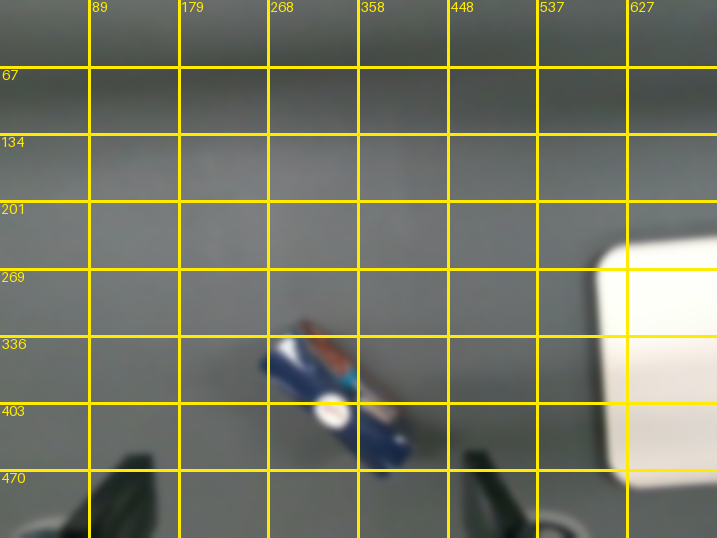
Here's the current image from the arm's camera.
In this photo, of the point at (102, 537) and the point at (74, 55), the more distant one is the point at (74, 55).
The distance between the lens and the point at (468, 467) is 13.8 centimetres.
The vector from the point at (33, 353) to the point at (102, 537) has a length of 14.5 centimetres.
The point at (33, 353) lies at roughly 22.7 centimetres from the camera.
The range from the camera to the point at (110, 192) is 22.4 centimetres.
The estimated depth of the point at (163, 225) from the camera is 23.1 centimetres.
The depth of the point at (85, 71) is 21.9 centimetres.
